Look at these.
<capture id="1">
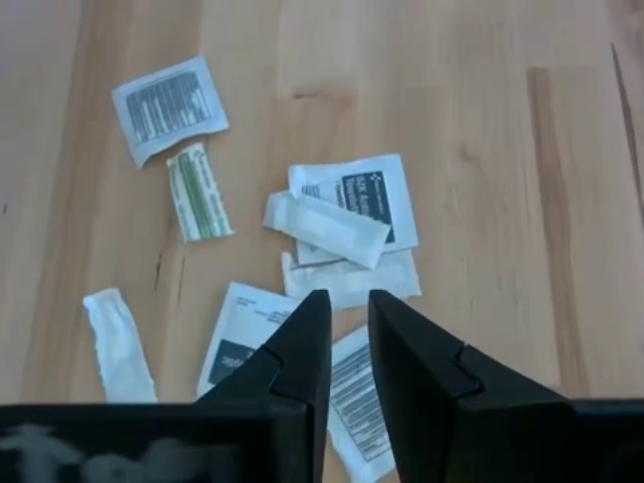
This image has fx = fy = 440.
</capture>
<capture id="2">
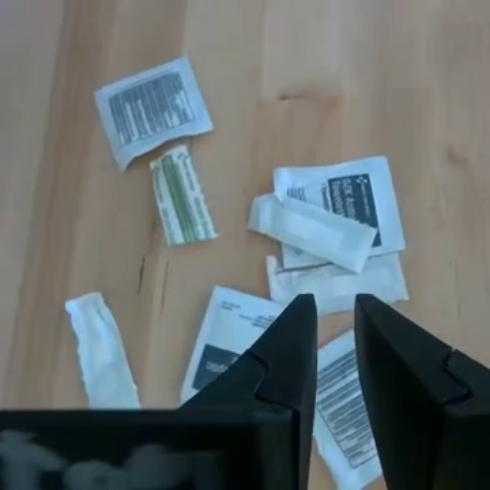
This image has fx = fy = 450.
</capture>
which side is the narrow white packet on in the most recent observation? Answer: left
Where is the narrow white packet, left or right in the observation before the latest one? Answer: left
